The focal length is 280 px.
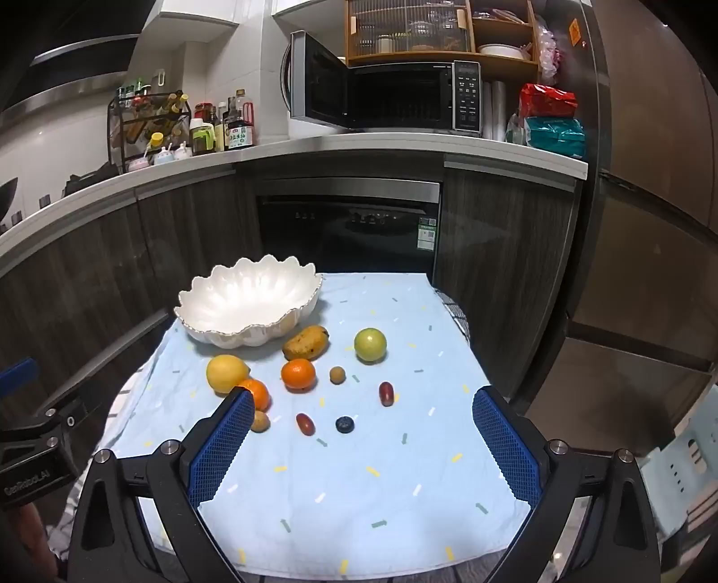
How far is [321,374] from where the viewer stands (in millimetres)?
385

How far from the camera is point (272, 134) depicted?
864 millimetres

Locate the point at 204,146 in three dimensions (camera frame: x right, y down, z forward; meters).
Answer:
(-0.577, -0.601, 0.763)

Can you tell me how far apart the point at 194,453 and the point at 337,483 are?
0.224 meters

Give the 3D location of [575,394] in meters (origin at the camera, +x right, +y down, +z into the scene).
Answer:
(0.564, 0.224, 0.545)

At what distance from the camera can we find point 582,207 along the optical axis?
0.441 meters

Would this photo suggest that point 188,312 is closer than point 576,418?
Yes

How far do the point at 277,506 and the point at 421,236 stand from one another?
0.627m

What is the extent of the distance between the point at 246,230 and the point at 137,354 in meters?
0.540

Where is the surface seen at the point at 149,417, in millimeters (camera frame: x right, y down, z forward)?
(-303, 153, 285)

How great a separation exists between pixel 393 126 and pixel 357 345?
0.715 metres

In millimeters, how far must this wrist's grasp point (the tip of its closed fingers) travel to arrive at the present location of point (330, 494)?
182

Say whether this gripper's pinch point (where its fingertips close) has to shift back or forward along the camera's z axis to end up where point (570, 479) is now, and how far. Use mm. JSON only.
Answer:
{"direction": "back", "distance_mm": 81}

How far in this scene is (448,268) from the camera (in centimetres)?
67.2

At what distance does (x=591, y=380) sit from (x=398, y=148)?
740 millimetres

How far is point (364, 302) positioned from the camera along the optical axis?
551 mm

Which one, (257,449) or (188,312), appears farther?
(188,312)

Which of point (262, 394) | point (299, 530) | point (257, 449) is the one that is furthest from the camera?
point (262, 394)

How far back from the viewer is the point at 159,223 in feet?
1.819

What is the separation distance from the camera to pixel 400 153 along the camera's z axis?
0.571 meters

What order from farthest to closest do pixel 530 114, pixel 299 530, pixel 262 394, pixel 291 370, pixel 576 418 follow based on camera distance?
pixel 576 418 > pixel 530 114 > pixel 291 370 > pixel 262 394 > pixel 299 530

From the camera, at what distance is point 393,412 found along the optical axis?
32.4 cm

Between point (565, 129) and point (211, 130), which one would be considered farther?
point (211, 130)

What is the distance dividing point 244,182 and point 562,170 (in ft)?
2.925

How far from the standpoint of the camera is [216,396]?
339 millimetres

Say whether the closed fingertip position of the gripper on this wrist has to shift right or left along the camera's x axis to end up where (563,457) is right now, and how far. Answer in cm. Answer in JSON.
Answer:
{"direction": "right", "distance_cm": 5.9}

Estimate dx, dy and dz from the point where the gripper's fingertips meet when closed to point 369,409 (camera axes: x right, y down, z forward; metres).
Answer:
(0.008, 0.088, 0.201)
